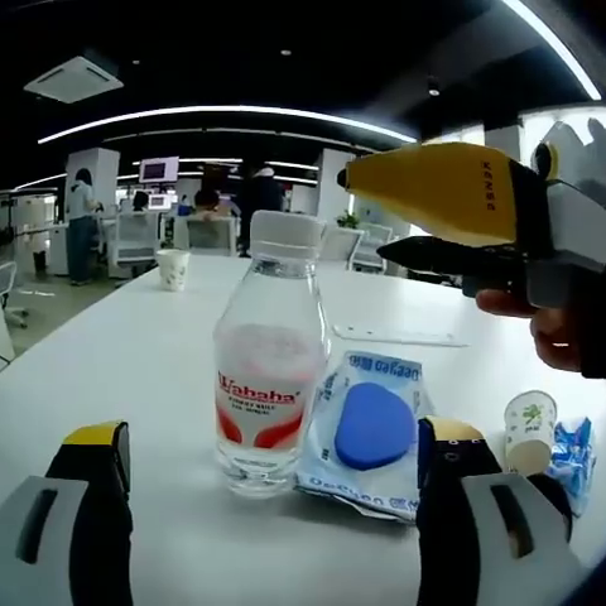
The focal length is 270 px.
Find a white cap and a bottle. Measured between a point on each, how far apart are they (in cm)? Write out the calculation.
White cap: at (280, 234), depth: about 10.2 cm
Bottle: at (272, 341), depth: about 10.9 cm
Gap in the image plane: about 4.3 cm
Depth gap = 10.9 - 10.2 = 0.7 cm
Total distance = sqrt(gap in the image plane^2 + depth gap^2) = sqrt(4.3^2 + 0.7^2) = 4.4 cm
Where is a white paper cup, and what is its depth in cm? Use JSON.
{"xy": [173, 261], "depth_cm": 52.5}
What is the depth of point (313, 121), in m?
3.852
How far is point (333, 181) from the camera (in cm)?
504.9
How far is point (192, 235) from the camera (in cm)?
213.9
